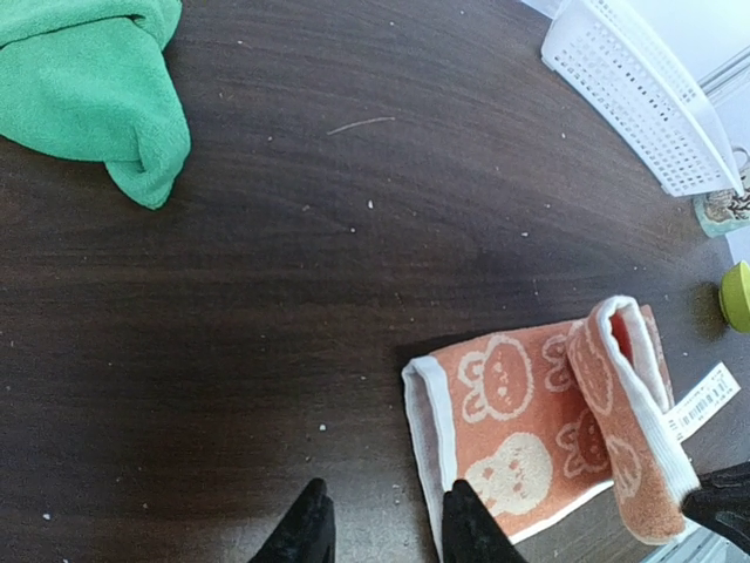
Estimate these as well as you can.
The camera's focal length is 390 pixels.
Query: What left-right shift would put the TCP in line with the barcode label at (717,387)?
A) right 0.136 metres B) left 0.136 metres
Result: A)
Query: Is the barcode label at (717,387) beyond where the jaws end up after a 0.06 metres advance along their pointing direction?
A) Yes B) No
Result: B)
